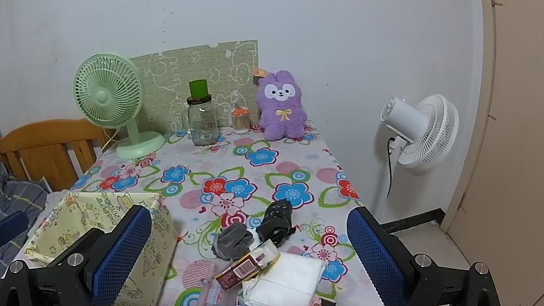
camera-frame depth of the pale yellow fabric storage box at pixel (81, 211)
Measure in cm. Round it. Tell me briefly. 35 cm, roughly.
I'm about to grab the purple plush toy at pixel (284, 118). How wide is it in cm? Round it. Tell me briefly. Maybe 12 cm.
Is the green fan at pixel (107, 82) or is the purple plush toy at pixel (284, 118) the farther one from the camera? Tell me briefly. My answer is the purple plush toy.
